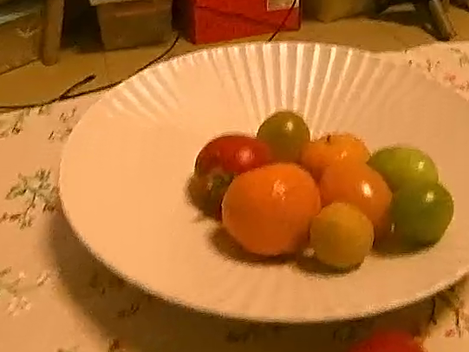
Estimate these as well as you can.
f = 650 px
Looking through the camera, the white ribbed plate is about 12 inches away.
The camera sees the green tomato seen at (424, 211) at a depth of 10 inches.
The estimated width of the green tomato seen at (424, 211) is 1 inch.
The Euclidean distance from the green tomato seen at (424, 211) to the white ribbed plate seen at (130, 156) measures 6 inches.
